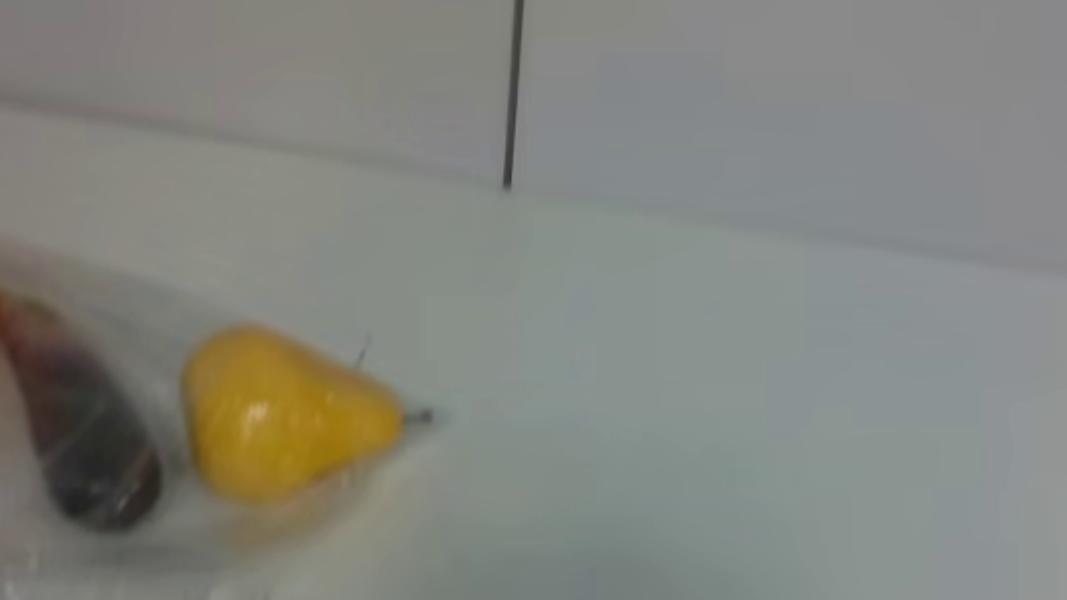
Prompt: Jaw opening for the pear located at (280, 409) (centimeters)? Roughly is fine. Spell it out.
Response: seven centimetres

